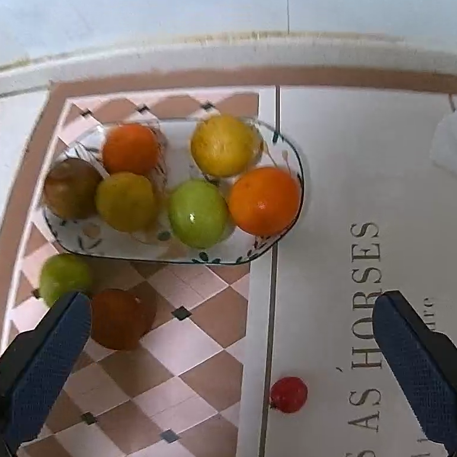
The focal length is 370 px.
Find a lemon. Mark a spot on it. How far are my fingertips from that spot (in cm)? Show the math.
Where the fingertips would meet: pixel (233, 292), depth ≈ 12.9 cm
Lemon: pixel (224, 146), depth ≈ 32.6 cm
Forward = object depth − fingertip depth = 32.6 − 12.9 = 19.7 cm
Right of the fingertips ≈ -0.6 cm
Down from the fingertips ≈ -7.7 cm
Distance = √(forward² + right² + down²) = √(19.7² + (-0.6)² + (-7.7)²) = 21.2 cm
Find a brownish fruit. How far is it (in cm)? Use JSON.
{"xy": [73, 181], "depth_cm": 32.8}
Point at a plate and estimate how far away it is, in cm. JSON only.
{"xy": [79, 237], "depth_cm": 35.4}
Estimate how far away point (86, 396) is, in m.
0.294
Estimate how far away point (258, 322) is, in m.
0.312
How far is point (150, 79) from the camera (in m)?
0.460
